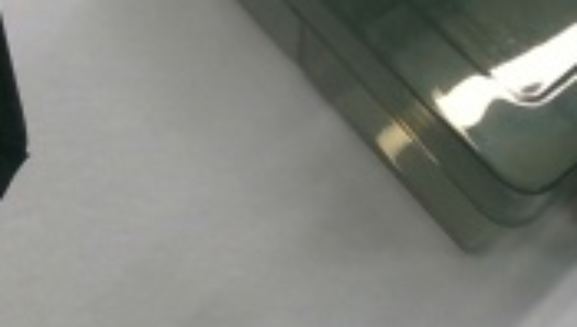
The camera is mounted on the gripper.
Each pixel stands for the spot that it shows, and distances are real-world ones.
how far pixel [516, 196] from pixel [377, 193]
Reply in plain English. It's about 50 millimetres.
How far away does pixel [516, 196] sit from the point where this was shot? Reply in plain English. Maybe 128 millimetres.
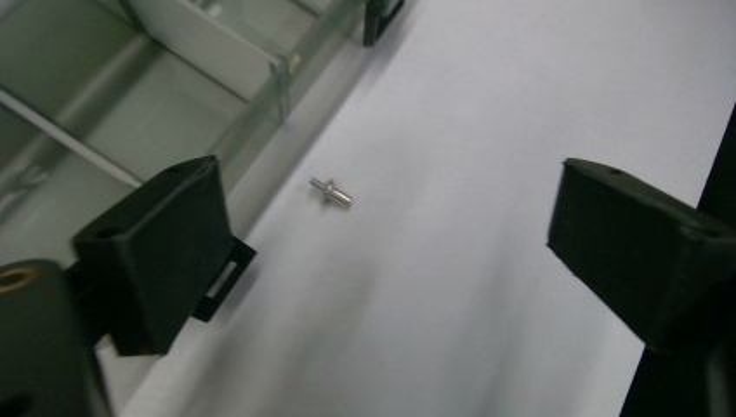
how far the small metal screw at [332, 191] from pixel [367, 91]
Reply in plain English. It's about 46 millimetres.
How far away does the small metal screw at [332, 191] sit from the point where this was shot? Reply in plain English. Maybe 142 millimetres.
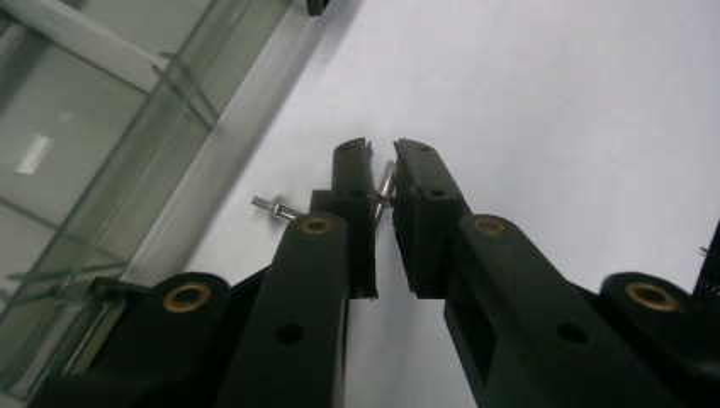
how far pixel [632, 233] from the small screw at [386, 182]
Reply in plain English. It's about 95 millimetres.
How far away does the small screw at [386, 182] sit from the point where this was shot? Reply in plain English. Maybe 109 millimetres.
